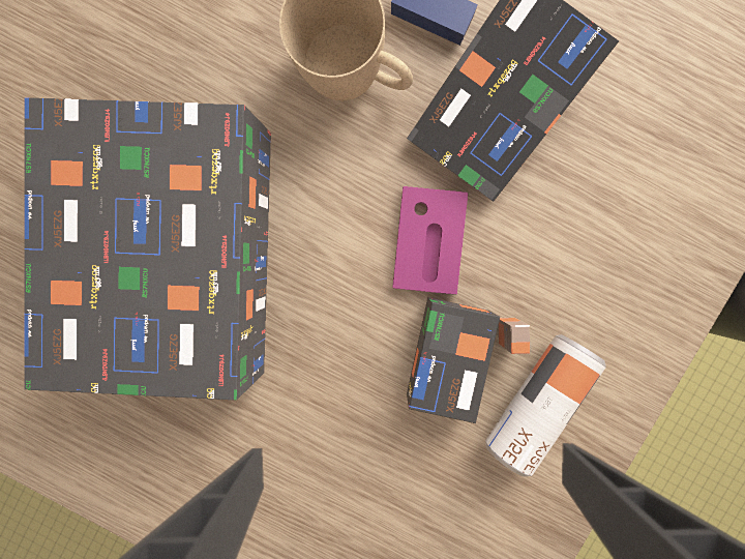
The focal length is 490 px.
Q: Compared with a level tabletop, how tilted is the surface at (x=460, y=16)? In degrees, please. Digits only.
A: 0
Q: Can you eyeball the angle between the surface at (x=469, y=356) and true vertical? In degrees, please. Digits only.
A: 90
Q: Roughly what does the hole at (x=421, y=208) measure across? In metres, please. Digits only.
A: 0.014
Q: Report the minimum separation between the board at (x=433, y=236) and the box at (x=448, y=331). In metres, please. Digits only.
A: 0.006
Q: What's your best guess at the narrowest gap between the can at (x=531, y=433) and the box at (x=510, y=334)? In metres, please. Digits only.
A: 0.022
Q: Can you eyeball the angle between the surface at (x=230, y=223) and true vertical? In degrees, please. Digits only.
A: 90
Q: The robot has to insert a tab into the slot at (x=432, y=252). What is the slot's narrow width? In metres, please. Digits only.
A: 0.016
